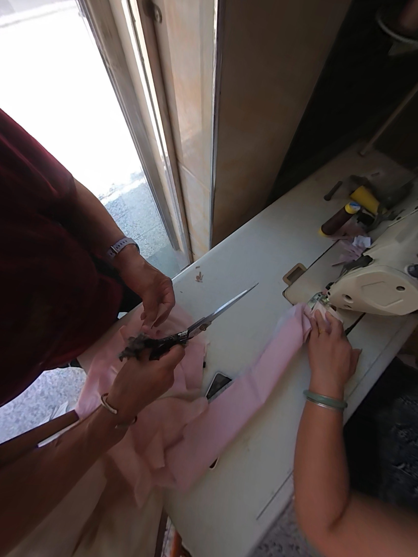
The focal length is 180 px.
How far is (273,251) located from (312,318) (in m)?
0.209

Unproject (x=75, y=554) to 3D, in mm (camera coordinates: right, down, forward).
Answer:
(-168, 347, 221)

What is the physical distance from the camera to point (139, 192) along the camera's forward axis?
144.2cm

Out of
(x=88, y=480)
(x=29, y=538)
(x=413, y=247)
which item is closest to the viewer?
(x=29, y=538)

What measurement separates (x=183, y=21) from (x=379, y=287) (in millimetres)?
527

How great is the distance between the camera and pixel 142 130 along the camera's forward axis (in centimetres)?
59.7

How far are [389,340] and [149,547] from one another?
61.8 centimetres

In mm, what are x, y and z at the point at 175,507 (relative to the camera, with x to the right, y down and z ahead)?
(-61, 418, 321)

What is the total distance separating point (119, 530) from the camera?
258 millimetres

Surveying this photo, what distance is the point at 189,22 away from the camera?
0.271 m

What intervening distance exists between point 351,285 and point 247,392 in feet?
0.958

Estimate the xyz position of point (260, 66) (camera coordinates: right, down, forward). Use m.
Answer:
(0.104, -0.433, 0.360)

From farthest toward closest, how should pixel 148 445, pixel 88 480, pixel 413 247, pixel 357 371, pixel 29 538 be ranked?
pixel 357 371
pixel 148 445
pixel 413 247
pixel 88 480
pixel 29 538

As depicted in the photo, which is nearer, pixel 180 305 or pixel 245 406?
pixel 245 406

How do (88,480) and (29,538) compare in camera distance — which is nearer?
(29,538)

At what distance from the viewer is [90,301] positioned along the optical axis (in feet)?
0.982

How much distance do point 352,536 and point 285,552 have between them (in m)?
0.989

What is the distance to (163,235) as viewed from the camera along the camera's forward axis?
1.356 meters

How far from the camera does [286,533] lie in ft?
2.580

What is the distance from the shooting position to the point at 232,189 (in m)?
0.574

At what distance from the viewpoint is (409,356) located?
0.799 m

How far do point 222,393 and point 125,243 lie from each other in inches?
14.46
